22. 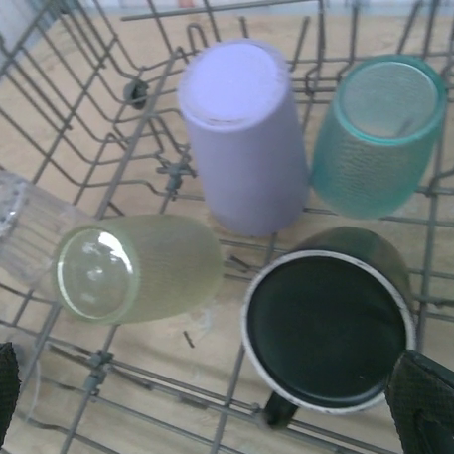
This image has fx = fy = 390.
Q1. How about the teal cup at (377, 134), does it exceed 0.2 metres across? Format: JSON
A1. {"estimate": false}

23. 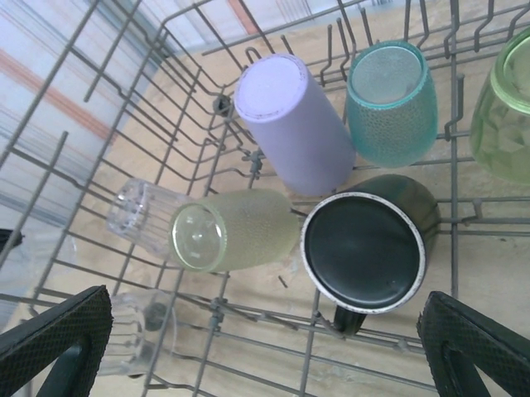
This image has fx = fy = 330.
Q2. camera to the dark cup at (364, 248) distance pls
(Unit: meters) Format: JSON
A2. {"estimate_m": 0.207}

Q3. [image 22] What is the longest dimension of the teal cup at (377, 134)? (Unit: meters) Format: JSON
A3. {"estimate_m": 0.105}

